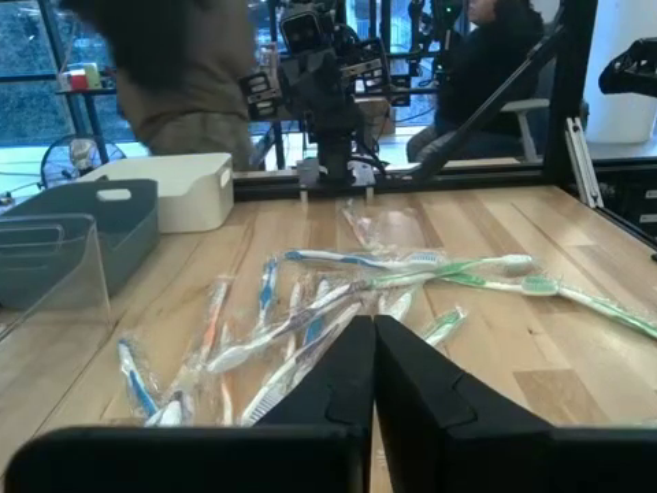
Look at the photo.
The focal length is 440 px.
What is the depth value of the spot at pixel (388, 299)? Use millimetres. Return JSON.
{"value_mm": 435}

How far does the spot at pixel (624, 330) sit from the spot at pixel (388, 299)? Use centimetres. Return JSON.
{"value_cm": 20.5}

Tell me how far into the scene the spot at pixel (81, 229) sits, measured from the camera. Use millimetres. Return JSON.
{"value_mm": 407}

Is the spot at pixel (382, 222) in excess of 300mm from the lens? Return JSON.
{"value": true}

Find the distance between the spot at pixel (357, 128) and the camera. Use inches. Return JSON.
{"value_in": 26.7}

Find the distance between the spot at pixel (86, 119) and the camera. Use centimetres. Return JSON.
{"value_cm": 419.6}

